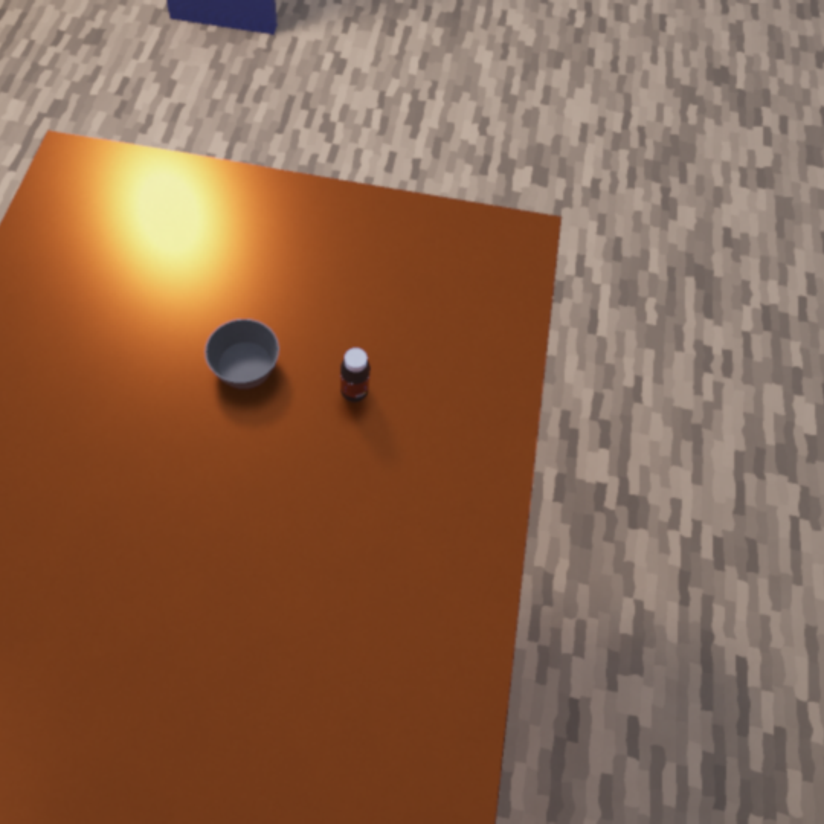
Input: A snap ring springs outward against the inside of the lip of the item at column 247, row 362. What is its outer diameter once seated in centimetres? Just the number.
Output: 10.4
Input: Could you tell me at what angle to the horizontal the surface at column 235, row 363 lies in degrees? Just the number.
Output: 0
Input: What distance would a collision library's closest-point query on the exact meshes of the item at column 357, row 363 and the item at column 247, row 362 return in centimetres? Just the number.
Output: 9.5
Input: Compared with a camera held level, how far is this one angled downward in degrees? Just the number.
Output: 63
